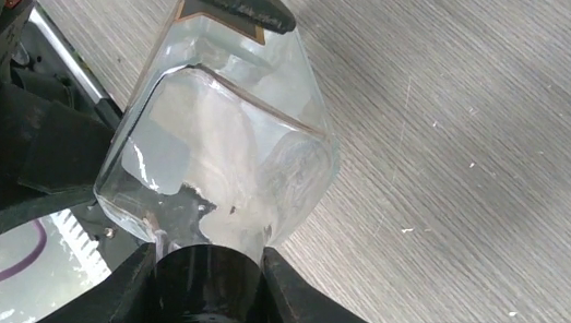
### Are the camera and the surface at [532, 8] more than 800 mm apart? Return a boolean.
False

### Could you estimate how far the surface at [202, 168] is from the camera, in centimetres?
Roughly 13 cm.

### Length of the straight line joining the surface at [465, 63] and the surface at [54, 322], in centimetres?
Roughly 30 cm.

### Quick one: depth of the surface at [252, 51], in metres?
About 0.15 m from the camera.

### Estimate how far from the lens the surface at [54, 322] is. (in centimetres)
The camera is 8 cm from the surface at [54, 322].

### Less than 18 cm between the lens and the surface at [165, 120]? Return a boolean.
True

